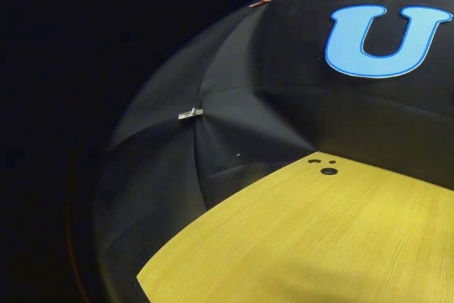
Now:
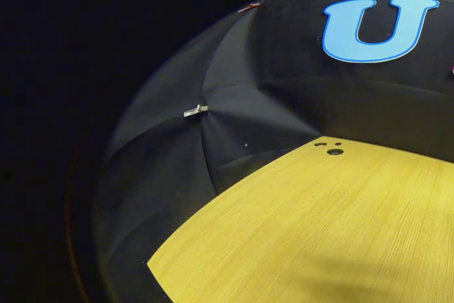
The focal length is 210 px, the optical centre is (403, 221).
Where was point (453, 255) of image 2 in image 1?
[448, 287]
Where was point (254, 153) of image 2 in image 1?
[246, 163]
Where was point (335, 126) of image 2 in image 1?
[330, 142]
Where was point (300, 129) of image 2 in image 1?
[295, 142]
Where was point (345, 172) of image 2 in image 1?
[340, 193]
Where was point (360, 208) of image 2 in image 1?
[355, 235]
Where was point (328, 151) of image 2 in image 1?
[322, 170]
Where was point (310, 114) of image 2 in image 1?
[306, 128]
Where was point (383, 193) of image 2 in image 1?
[378, 218]
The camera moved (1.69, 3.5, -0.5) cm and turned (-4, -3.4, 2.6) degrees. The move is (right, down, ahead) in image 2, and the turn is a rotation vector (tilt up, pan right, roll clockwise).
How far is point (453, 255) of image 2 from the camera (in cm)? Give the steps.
In image 1: (448, 287)
Lens distortion: too large to triangulate
Depth by eye ≈ 34.7 cm
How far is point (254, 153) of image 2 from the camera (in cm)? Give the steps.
In image 1: (246, 163)
Lens distortion: too large to triangulate
Depth by eye ≈ 60.3 cm
